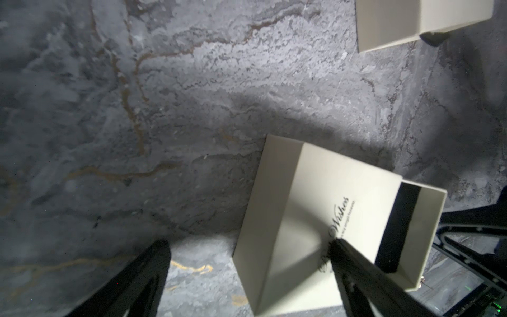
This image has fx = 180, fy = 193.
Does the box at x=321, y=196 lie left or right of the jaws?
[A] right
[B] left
A
